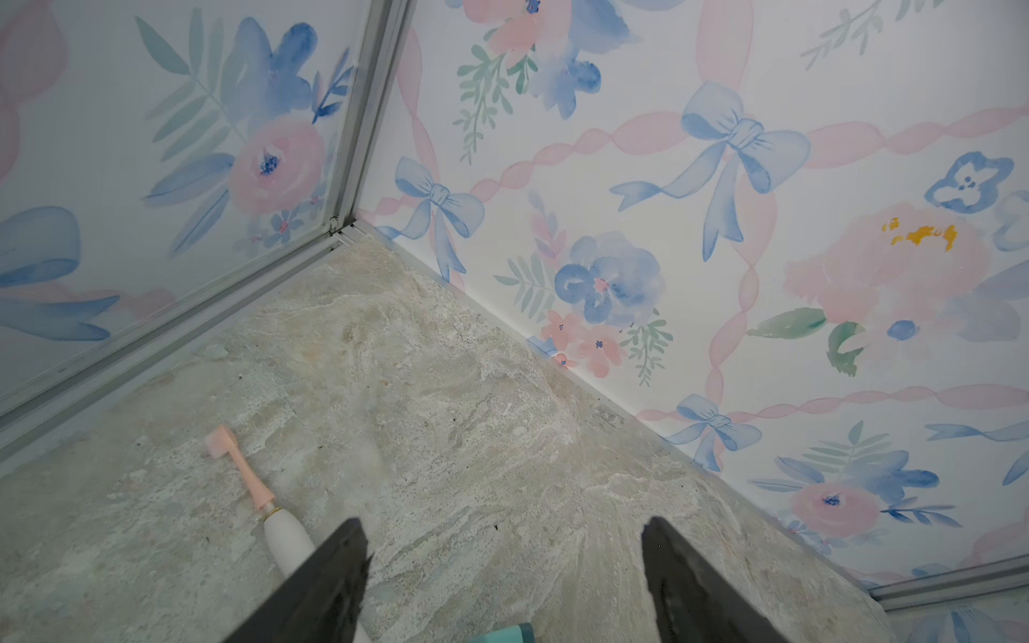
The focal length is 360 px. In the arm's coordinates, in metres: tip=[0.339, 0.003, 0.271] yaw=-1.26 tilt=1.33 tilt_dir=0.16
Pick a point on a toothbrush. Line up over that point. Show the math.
Toothbrush: at (291, 545)
Where the gripper would land: below the image
Gap right in the image ~ -0.039 m
Gap up in the image ~ 0.062 m
Image right, in the arm's axes = (cos(yaw), sin(yaw)) = (cos(-1.26), sin(-1.26)) = (0.306, -0.952)
Image up, in the arm's axes = (-sin(yaw), cos(yaw)) = (0.952, 0.306)
Move = gap right * image right + gap up * image up = -0.039 * (0.306, -0.952) + 0.062 * (0.952, 0.306) = (0.047, 0.056) m
New position = tip + move = (0.339, 0.003) + (0.047, 0.056) = (0.386, 0.059) m
Distance to move = sqrt(0.047**2 + 0.056**2) = 0.073 m
Lined up before the move (within 0.02 m)? 0.073 >= 0.02, so no
